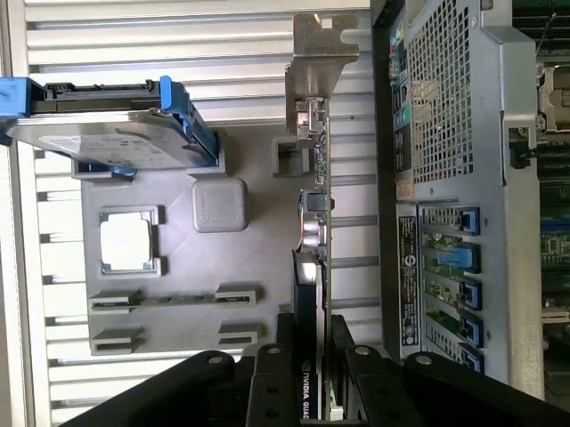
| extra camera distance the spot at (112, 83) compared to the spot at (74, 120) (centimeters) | 15.0 |
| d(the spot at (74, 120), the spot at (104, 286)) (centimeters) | 19.3 |
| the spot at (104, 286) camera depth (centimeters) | 32.2 |
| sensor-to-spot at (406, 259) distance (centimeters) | 31.8 |
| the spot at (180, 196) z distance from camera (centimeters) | 32.3 |
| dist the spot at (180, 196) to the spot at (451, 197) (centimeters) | 22.6 |
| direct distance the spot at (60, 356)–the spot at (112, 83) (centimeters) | 26.4 |
